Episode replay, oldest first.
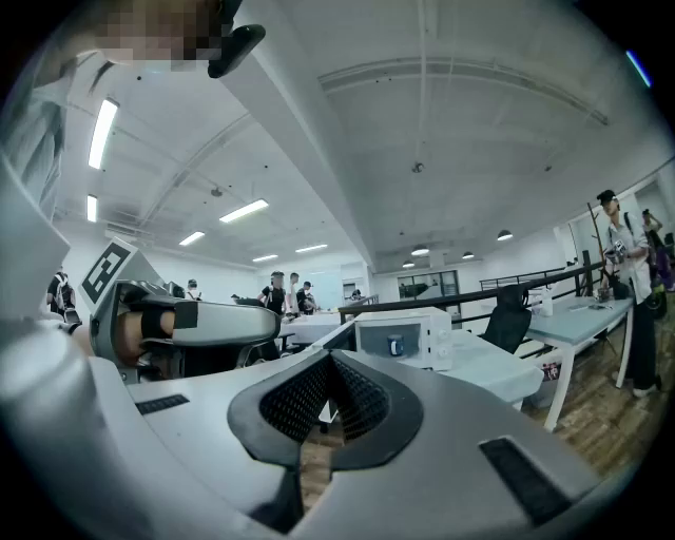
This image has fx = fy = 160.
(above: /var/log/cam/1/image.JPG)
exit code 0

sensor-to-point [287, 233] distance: 565 centimeters
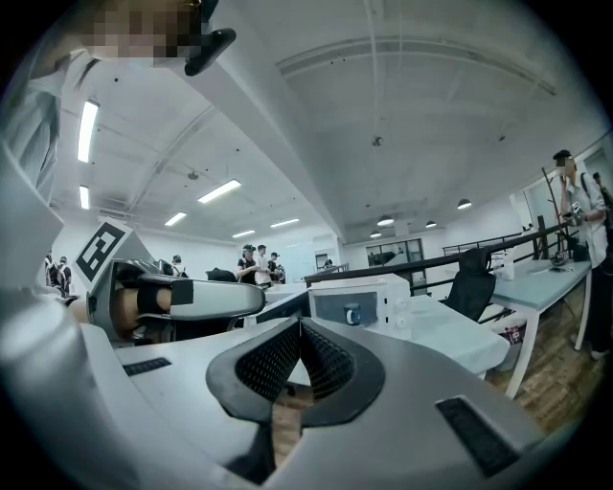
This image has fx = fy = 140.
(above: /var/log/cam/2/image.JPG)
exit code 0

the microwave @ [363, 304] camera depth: 61 centimeters
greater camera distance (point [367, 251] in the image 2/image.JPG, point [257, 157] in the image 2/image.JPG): point [367, 251] in the image 2/image.JPG
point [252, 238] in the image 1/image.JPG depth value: 553 centimeters
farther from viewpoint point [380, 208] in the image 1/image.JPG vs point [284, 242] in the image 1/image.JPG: point [284, 242] in the image 1/image.JPG
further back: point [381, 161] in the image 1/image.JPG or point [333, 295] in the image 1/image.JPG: point [333, 295] in the image 1/image.JPG
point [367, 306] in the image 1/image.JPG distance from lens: 144 centimeters
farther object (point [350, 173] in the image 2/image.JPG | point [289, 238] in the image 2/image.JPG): point [289, 238] in the image 2/image.JPG
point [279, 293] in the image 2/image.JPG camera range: 203 centimeters
